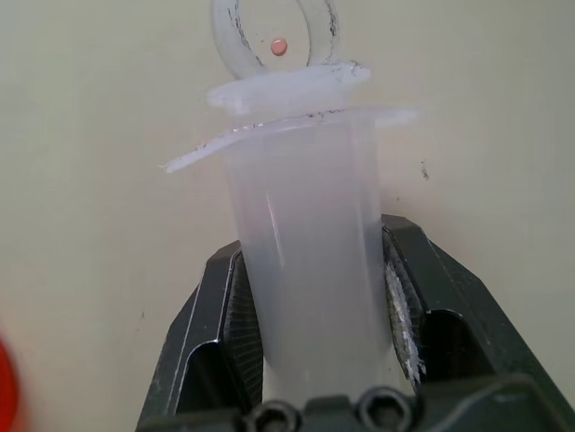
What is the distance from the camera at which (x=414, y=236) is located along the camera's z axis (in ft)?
0.244

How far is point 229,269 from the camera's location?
0.253 ft

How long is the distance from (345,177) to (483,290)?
32 millimetres

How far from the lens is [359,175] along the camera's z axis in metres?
0.075

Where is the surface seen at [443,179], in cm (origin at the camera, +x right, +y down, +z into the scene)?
(4.2, -1.0, 9.9)

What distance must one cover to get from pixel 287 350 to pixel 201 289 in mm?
25

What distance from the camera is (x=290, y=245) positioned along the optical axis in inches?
2.98

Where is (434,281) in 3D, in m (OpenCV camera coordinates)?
(0.026, 0.012, 0.065)

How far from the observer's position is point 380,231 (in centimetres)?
7.9

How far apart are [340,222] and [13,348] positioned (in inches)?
4.92

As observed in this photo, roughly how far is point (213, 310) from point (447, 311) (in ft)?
0.134

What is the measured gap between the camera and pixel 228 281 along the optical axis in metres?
0.074

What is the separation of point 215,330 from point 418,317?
0.035 m

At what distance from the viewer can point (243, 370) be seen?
6.8cm

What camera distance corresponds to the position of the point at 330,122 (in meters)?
0.072

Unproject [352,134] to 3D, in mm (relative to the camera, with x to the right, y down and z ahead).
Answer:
(13, -16, 74)

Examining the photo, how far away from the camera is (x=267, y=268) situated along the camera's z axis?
3.08 inches
